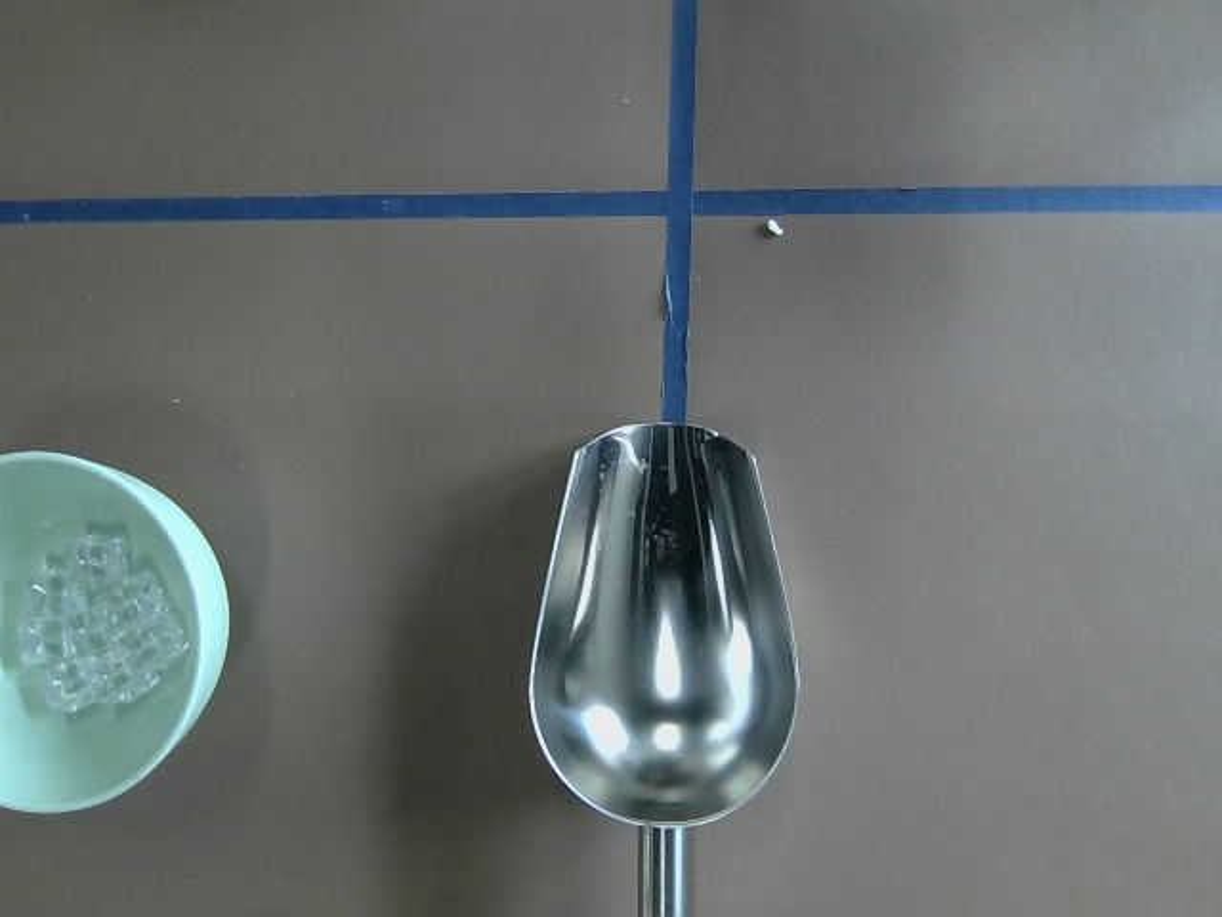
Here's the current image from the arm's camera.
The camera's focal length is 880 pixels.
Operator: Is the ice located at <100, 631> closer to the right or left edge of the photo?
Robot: left
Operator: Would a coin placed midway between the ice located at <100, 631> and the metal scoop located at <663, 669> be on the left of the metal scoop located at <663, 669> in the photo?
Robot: yes
